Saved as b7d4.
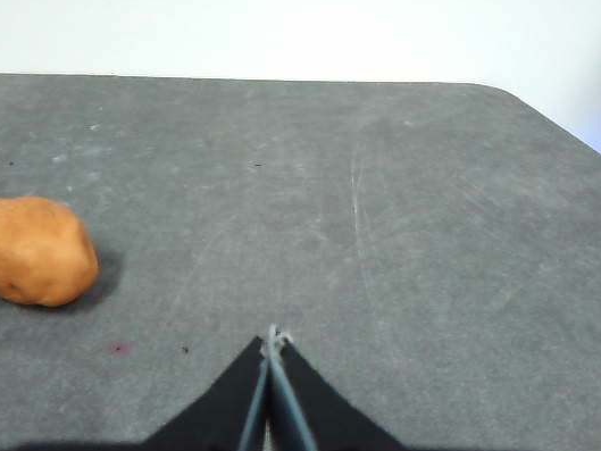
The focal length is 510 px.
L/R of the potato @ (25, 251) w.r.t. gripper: left
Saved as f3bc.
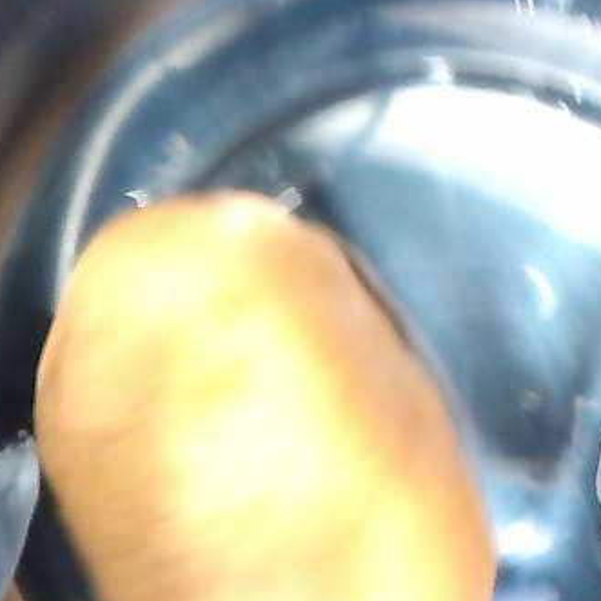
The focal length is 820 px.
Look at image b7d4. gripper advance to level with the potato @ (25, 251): 14.7 cm
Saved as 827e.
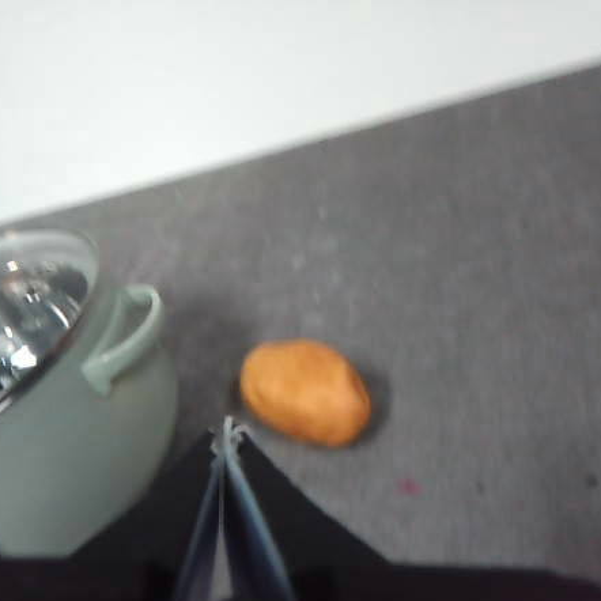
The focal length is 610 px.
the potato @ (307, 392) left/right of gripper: right
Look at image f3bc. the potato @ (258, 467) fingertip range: 3.6 cm
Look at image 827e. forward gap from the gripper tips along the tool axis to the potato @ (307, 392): 20.4 cm
